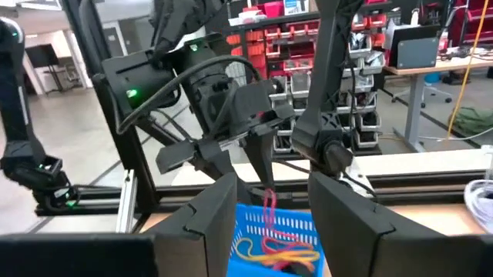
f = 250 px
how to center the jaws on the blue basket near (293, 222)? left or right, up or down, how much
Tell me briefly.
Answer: Correction is 6.2 cm right and 20.5 cm down.
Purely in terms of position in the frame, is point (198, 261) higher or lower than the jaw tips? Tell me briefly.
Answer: In the frame, point (198, 261) appears lower than the jaw tips.
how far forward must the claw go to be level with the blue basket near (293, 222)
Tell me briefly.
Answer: 22.5 cm along the approach axis.
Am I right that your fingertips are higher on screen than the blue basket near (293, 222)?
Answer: Yes.
